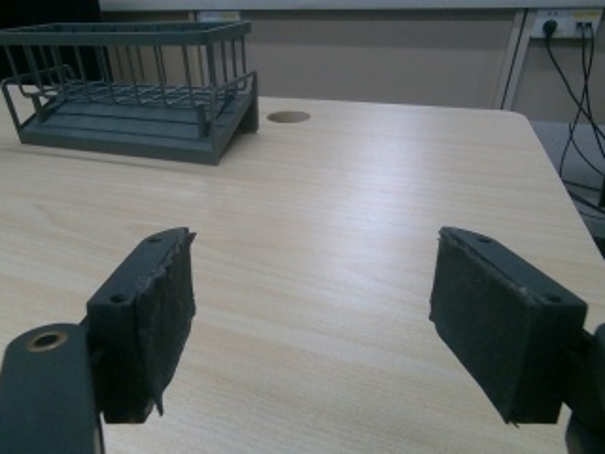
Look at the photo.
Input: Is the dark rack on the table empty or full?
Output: Empty
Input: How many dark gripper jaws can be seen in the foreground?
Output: There are two gripper jaws.
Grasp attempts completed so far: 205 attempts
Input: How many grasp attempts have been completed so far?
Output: 205 grasp attempts have been completed so far.
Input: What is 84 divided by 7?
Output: 12
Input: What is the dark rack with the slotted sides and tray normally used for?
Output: Draining and drying dishes
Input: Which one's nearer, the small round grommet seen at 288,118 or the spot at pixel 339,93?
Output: the small round grommet seen at 288,118
